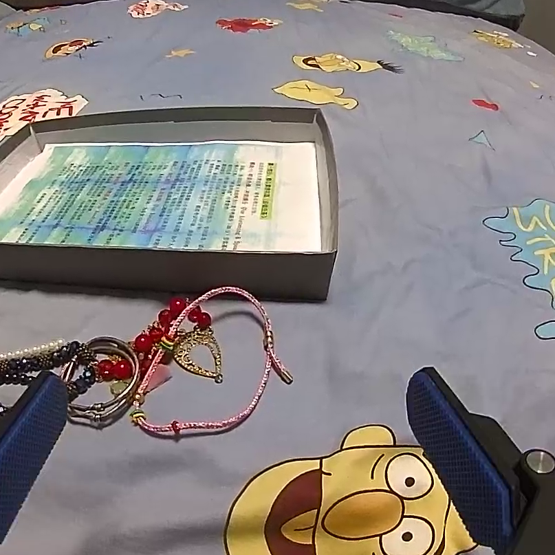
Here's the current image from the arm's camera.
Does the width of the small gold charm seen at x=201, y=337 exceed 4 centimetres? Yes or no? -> No
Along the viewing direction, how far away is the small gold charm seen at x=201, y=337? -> 22.1 centimetres
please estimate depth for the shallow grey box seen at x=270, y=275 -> 22.9 centimetres
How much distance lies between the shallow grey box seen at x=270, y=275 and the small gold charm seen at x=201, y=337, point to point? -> 5.0 centimetres
